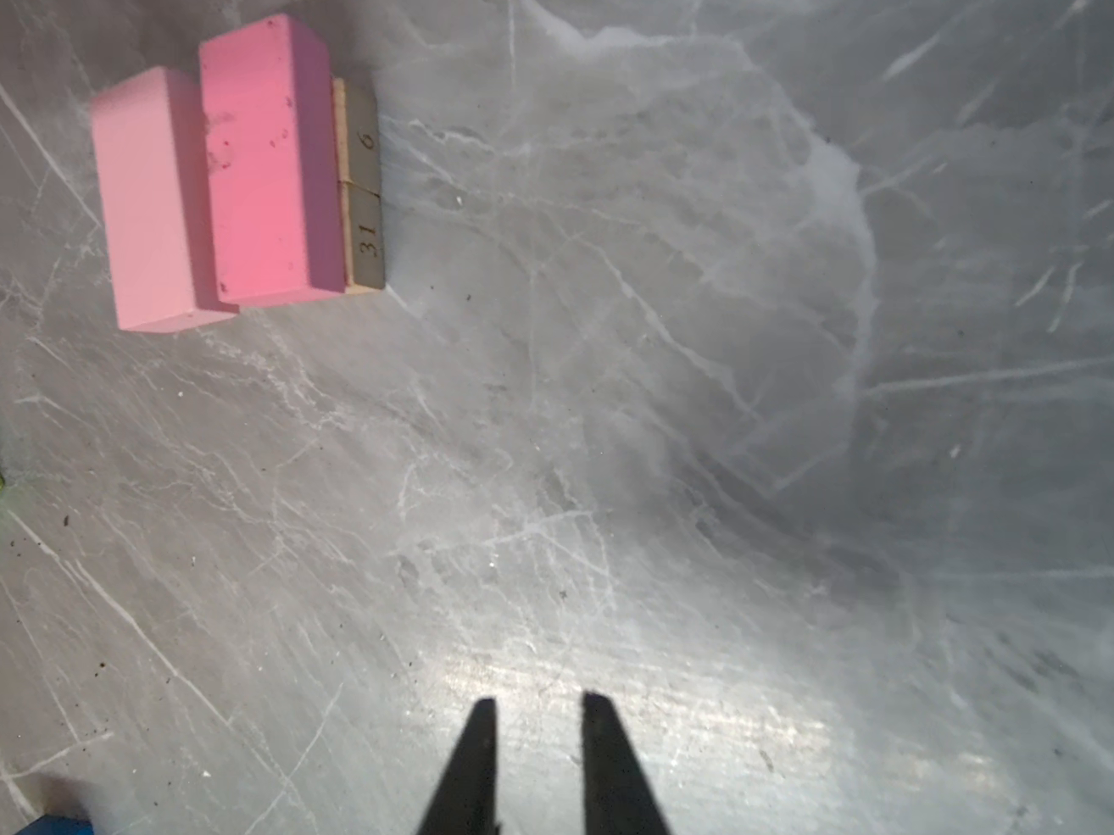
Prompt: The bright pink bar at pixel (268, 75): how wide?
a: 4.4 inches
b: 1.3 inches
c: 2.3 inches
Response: b

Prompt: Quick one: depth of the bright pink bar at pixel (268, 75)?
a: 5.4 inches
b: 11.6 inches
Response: a

